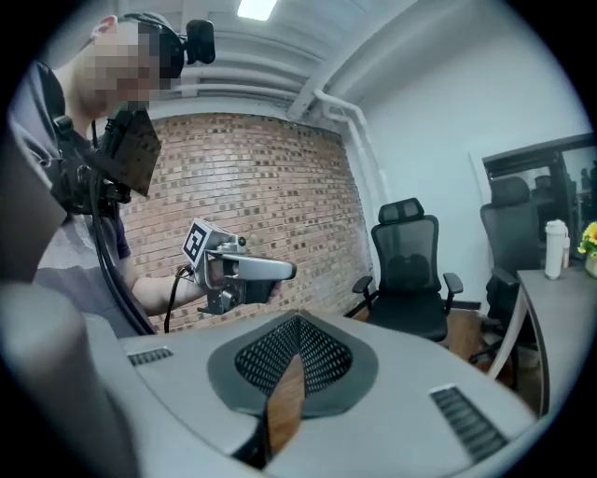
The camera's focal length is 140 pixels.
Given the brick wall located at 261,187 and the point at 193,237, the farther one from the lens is the brick wall located at 261,187.
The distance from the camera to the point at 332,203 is 1427 millimetres.
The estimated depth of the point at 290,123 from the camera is 1271 millimetres.
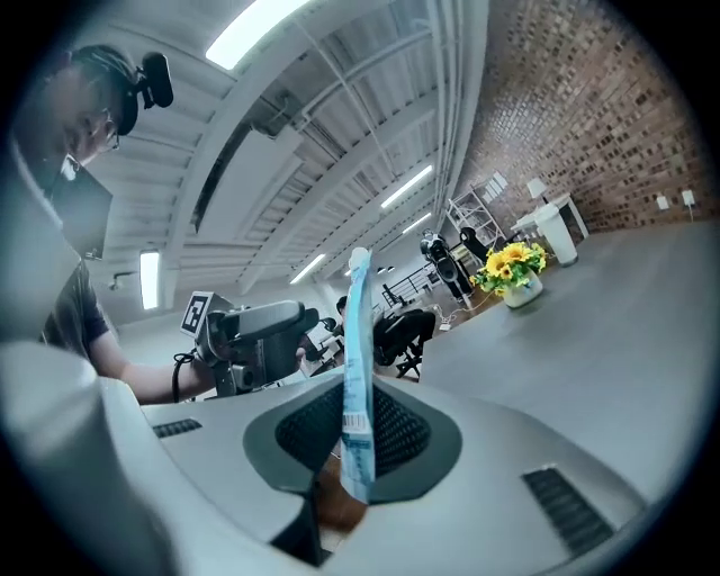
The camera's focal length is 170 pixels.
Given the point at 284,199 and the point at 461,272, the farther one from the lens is the point at 461,272.
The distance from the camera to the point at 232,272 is 3009 millimetres.
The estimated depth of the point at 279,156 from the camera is 1306 millimetres.
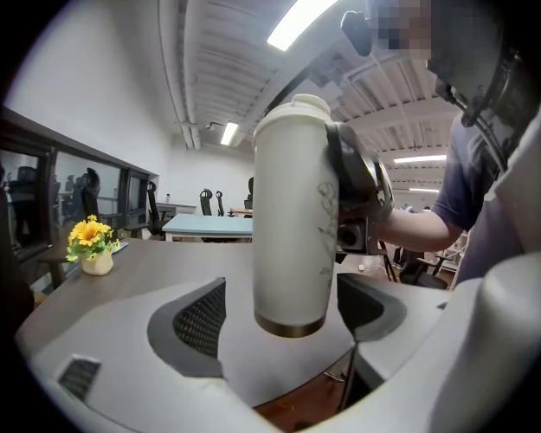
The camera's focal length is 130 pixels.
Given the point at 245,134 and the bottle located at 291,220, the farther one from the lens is the point at 245,134.
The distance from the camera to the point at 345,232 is 151 millimetres.
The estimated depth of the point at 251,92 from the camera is 1718 millimetres.
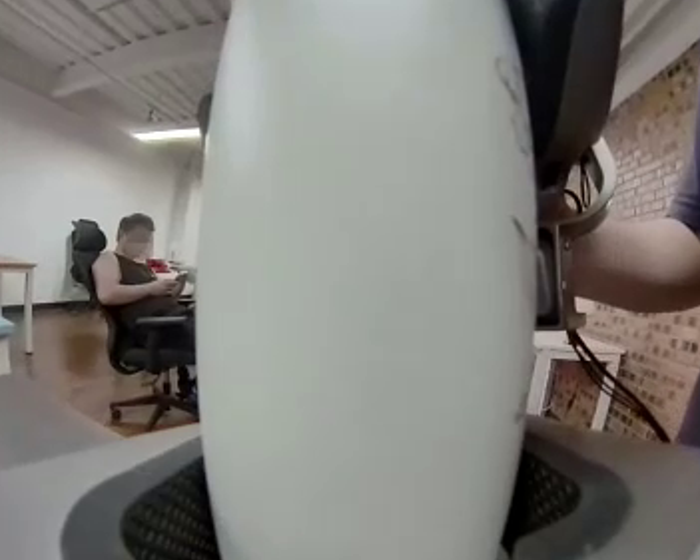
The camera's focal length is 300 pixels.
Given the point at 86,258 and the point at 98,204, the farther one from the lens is the point at 98,204.
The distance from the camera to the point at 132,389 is 1709 millimetres.
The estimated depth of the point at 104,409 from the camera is 1405 millimetres.
